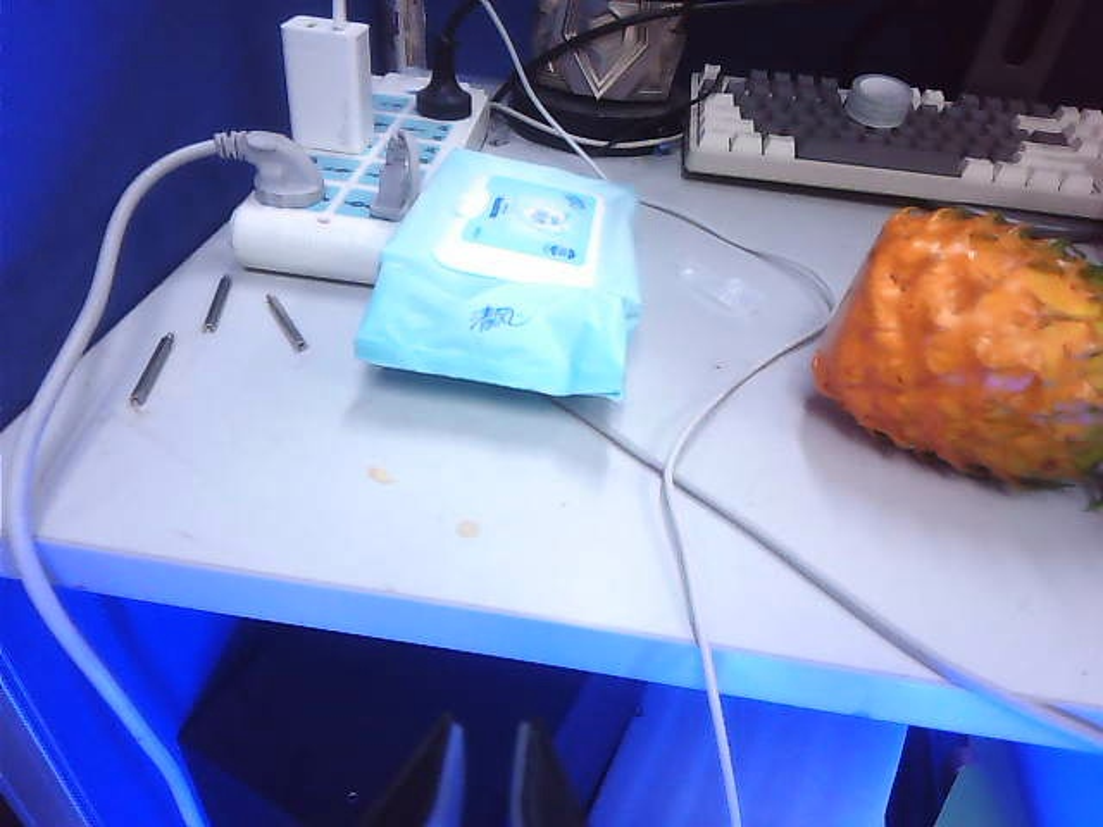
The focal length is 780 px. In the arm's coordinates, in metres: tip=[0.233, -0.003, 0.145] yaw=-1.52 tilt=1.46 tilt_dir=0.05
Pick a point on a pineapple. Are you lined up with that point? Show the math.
Pineapple: at (974, 354)
Where the gripper would land if lowered vertically: below the picture
Error right in the picture ≈ 0.169 m
Error up in the picture ≈ 0.210 m
Picture right, in the arm's axes = (cos(yaw), sin(yaw)) = (cos(-1.52), sin(-1.52)) = (0.051, -0.999)
Picture up, in the arm's axes = (-sin(yaw), cos(yaw)) = (0.999, 0.051)
Move = error right × picture right + error up × picture up = 0.169 × (0.051, -0.999) + 0.210 × (0.999, 0.051) = (0.218, -0.158) m
Goal = tip + move = (0.233, -0.003) + (0.218, -0.158) = (0.451, -0.161) m
Distance to move = √(0.218² + (-0.158)²) = 0.269 m
Lined up (within 0.02 m)? 0.269 ≥ 0.02, so no
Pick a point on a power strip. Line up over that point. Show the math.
Power strip: at (330, 207)
Where the gripper would land if lowered vertically: below the picture
Error right in the picture ≈ -0.123 m
Error up in the picture ≈ 0.365 m
Picture right, in the arm's axes = (cos(yaw), sin(yaw)) = (cos(-1.52), sin(-1.52)) = (0.051, -0.999)
Picture up, in the arm's axes = (-sin(yaw), cos(yaw)) = (0.999, 0.051)
Move = error right × picture right + error up × picture up = -0.123 × (0.051, -0.999) + 0.365 × (0.999, 0.051) = (0.358, 0.141) m
Goal = tip + move = (0.233, -0.003) + (0.358, 0.141) = (0.591, 0.138) m
Distance to move = √(0.358² + 0.141²) = 0.385 m
Lined up already (within 0.02 m)? 0.385 ≥ 0.02, so no
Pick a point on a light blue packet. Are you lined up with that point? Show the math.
Light blue packet: at (509, 278)
Where the gripper would land if lowered vertically: below the picture
Error right in the picture ≈ -0.016 m
Error up in the picture ≈ 0.271 m
Picture right, in the arm's axes = (cos(yaw), sin(yaw)) = (cos(-1.52), sin(-1.52)) = (0.051, -0.999)
Picture up, in the arm's axes = (-sin(yaw), cos(yaw)) = (0.999, 0.051)
Move = error right × picture right + error up × picture up = -0.016 × (0.051, -0.999) + 0.271 × (0.999, 0.051) = (0.270, 0.030) m
Goal = tip + move = (0.233, -0.003) + (0.270, 0.030) = (0.503, 0.027) m
Distance to move = √(0.270² + 0.030²) = 0.272 m
Lined up (within 0.02 m)? 0.272 ≥ 0.02, so no
